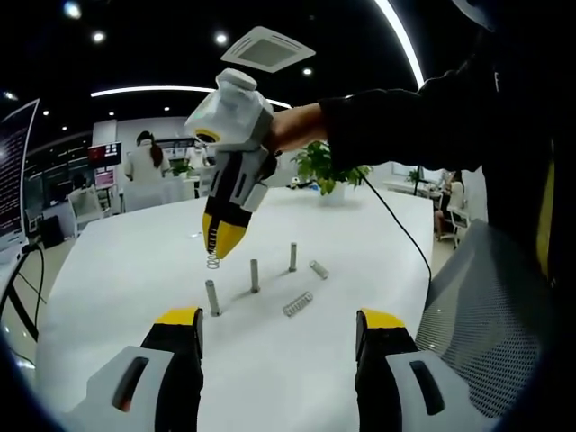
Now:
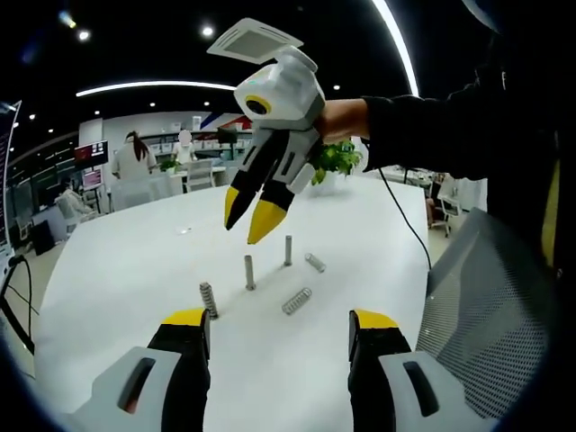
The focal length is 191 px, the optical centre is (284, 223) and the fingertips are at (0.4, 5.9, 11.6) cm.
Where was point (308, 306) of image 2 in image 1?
[309, 309]
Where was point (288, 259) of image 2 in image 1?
[293, 265]
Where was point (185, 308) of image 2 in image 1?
[182, 306]
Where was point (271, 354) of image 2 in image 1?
[270, 351]
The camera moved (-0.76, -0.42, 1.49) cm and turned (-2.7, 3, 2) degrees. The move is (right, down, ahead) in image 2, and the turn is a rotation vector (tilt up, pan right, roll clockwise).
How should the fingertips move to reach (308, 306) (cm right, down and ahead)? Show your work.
Match in image 1: (309, 309)
Lens distortion: small
Without the rotation = (309, 309) rotated by (2.7, -3, -2) degrees = (301, 297)
Parallax in y = 297 - 306 = -9 px, too small to triangulate
Depth by eye ≈ 25.3 cm
Right of the camera ≈ 3.5 cm
Down from the camera ≈ 11.8 cm
From the fingertips = (right, down, depth) - fingertips = (3.5, 11.8, 25.3) - (0.4, 5.9, 11.6) = (3.1, 5.9, 13.7) cm
Between the fingers? no
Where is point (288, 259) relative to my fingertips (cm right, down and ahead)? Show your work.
Match in image 1: (293, 265)
Lens distortion: small
Without the rotation = (293, 265) rotated by (2.7, -3, -2) degrees = (284, 255)
Parallax in x = 284 - 288 = -4 px, too small to triangulate
Depth by eye ≈ 35.2 cm
Right of the camera = (x - centre x) × depth / focal length = (288 - 284) × 35.2 / 191 = 0.7 cm
Down from the camera = (y - centre y) × depth / focal length = (259 - 223) × 35.2 / 191 = 6.6 cm
From the fingertips = (right, down, depth) - fingertips = (0.7, 6.6, 35.2) - (0.4, 5.9, 11.6) = (0.3, 0.7, 23.6) cm
Between the fingers? no
